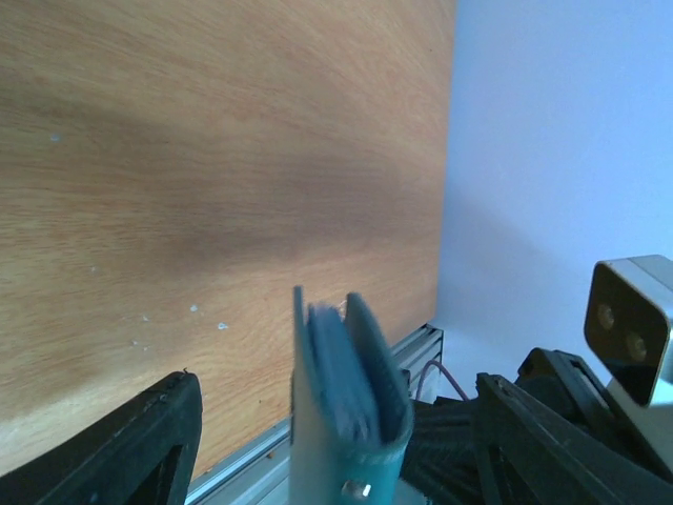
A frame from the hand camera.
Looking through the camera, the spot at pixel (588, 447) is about 6.0 cm away.
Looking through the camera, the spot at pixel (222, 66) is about 25.4 cm away.
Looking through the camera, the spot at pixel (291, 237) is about 33.6 cm away.
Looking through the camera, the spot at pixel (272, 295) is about 31.9 cm away.
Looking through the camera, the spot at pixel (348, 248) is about 42.5 cm away.
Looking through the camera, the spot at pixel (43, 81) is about 17.0 cm away.
